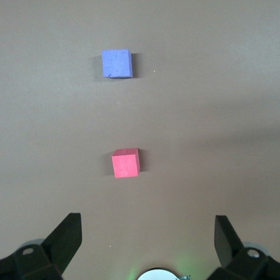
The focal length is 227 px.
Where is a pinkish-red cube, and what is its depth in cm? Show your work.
Pixel: (126, 163)
Edges: (124, 148), (127, 177)
Size in the image = √((127 - 124)² + (177 - 148)²) = 29 px
True size ≈ 7.8 cm
Depth = focal length · true size / size in the image = 227 · 7.8 / 29 = 61.1 cm
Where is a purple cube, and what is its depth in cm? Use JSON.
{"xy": [117, 63], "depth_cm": 51.3}
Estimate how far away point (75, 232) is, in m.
0.143
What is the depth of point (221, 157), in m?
0.632
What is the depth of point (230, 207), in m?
0.670
